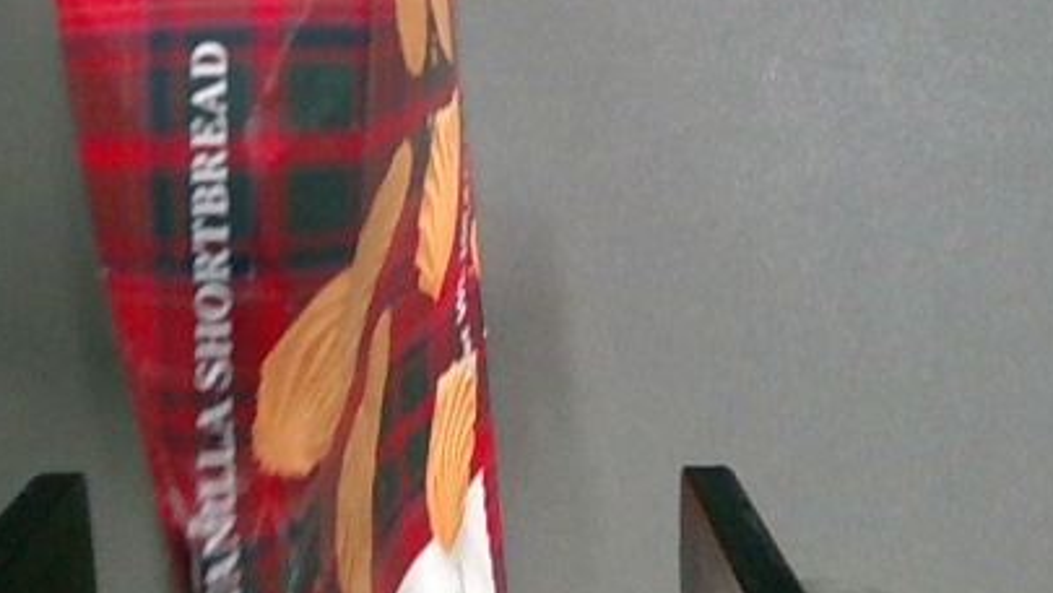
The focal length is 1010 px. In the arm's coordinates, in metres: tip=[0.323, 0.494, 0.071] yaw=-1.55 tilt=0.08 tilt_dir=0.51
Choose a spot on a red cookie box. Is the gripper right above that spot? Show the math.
Red cookie box: pixel (313, 378)
Where the gripper would land: (377, 479)
Error right in the picture ≈ -0.003 m
Error up in the picture ≈ 0.029 m
Picture right, in the arm's axes = (cos(yaw), sin(yaw)) = (cos(-1.55), sin(-1.55)) = (0.021, -1.000)
Picture up, in the arm's axes = (-sin(yaw), cos(yaw)) = (1.000, 0.021)
Move = error right * picture right + error up * picture up = -0.003 * (0.021, -1.000) + 0.029 * (1.000, 0.021) = (0.029, 0.004) m
New position = tip + move = (0.323, 0.494) + (0.029, 0.004) = (0.352, 0.498) m
Distance to move = sqrt(0.029^2 + 0.004^2) = 0.029 m
Lined up (within 0.02 m)? 0.029 >= 0.02, so no
